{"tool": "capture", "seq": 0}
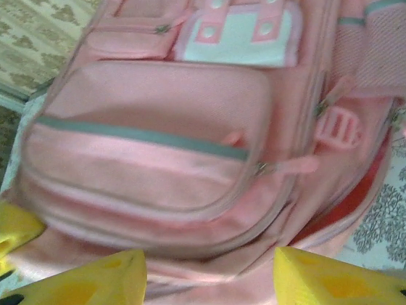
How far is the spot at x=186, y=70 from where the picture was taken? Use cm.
about 27.2 cm
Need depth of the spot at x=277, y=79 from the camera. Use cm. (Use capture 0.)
about 24.4 cm
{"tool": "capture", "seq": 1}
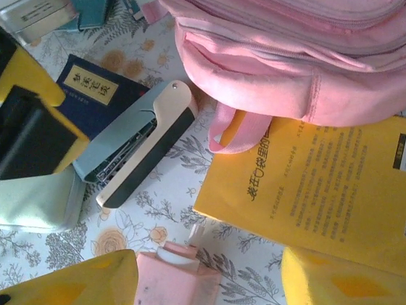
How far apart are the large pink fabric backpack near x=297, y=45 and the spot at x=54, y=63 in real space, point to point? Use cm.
about 37.7 cm
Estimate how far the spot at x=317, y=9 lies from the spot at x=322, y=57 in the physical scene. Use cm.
about 4.7 cm
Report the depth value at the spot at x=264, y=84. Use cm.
about 23.4 cm
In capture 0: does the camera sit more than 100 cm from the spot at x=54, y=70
no
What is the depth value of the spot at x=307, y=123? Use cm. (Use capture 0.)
about 22.0 cm
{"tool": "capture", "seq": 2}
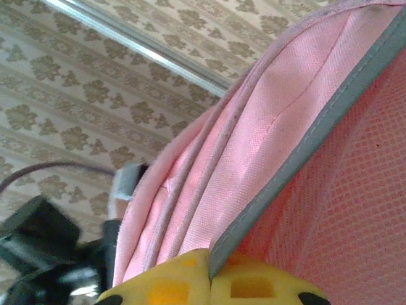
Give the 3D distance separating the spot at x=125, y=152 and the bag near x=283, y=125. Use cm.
about 76.1 cm
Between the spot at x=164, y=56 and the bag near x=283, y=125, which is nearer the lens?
the bag near x=283, y=125
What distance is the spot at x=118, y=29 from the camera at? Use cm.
about 77.5 cm
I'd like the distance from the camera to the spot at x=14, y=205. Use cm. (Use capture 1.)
about 30.4 cm
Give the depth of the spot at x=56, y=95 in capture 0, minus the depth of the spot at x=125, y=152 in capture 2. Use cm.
-51.8 cm
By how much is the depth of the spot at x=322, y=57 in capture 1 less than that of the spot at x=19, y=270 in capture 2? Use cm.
6.9 cm
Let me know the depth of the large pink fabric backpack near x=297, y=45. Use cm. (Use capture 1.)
about 22.4 cm
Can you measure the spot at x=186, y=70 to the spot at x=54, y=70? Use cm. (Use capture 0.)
about 51.8 cm
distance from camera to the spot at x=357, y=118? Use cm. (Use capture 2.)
about 10.4 cm
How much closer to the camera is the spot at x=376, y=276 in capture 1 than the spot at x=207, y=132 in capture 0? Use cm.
16.5 cm
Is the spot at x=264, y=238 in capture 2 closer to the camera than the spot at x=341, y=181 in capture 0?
yes
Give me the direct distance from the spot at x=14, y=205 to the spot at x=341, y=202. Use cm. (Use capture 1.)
about 32.8 cm
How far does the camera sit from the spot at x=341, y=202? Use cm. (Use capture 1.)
about 23.8 cm
